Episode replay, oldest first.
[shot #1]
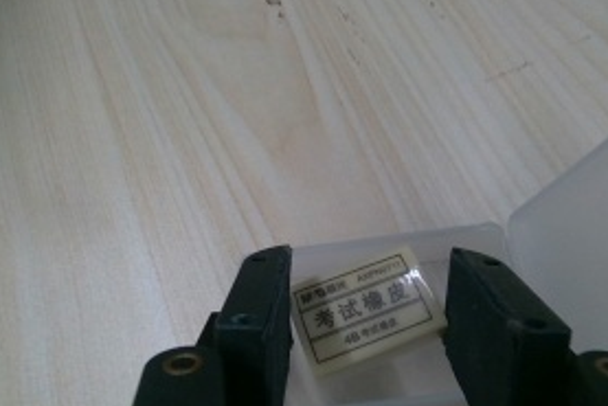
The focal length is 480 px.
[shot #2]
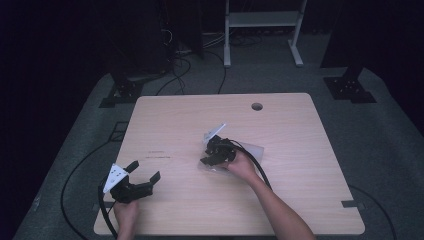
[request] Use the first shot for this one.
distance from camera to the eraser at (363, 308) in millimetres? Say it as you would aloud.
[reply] eighty-nine millimetres
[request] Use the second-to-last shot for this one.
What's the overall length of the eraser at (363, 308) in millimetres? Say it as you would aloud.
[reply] twenty-six millimetres
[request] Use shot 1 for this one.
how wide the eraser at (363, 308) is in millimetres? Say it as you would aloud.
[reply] sixteen millimetres
